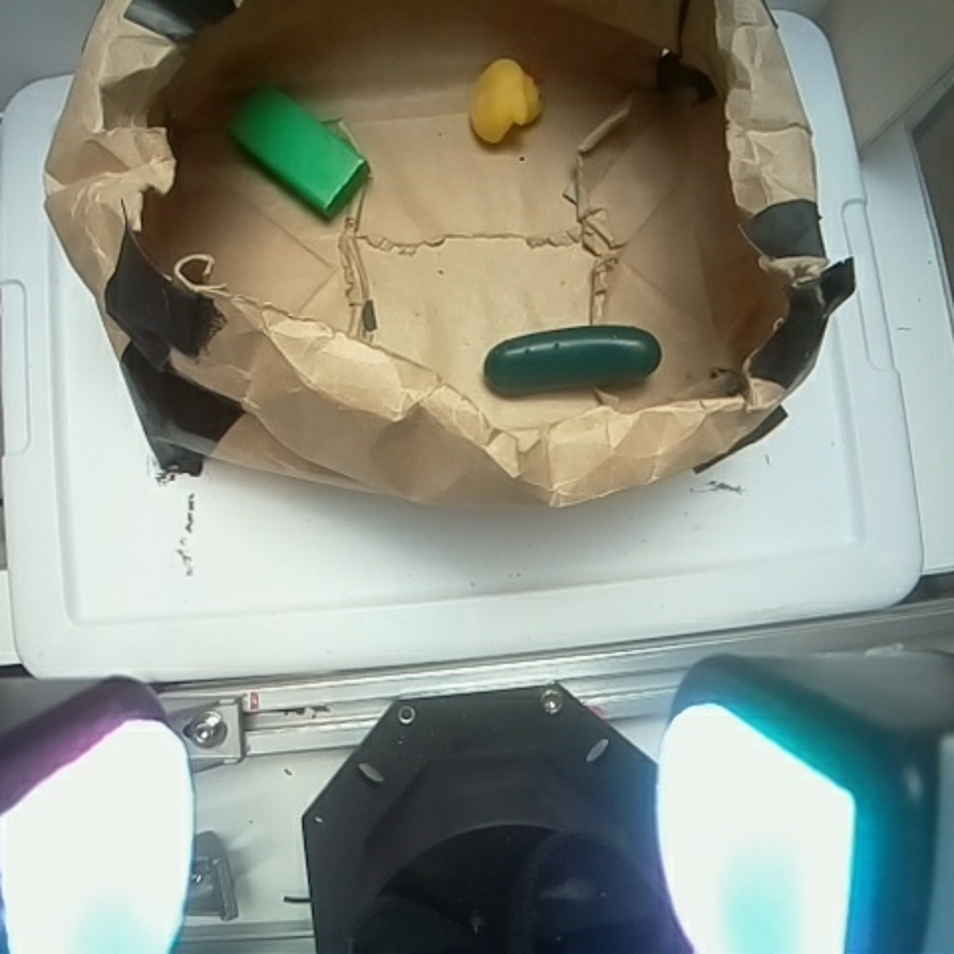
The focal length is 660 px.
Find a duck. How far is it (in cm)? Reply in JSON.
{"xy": [501, 100], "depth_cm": 28.5}
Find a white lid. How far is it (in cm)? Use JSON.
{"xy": [458, 555], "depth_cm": 28.8}
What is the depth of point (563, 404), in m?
0.289
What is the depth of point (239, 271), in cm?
29.7
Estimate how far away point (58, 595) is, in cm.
28.8
